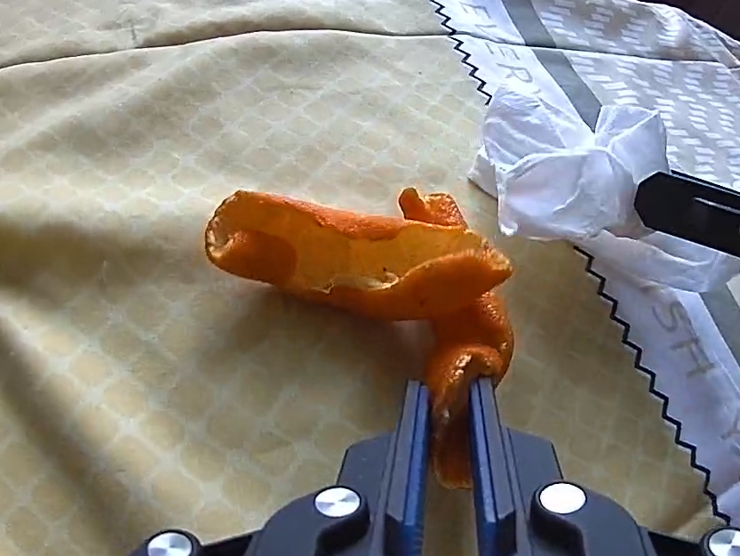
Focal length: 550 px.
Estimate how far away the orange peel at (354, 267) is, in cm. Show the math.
Real size ≈ 2.5 cm
Opposite edges: (350, 311), (361, 213)
Size in pixels = √((361 - 350)² + (311 - 213)²) = 99 px
Depth = focal length × real size / size in pixels = 550 × 2.5 / 99 = 13.9 cm
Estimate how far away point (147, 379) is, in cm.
11.7
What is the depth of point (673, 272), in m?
0.193
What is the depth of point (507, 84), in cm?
25.1
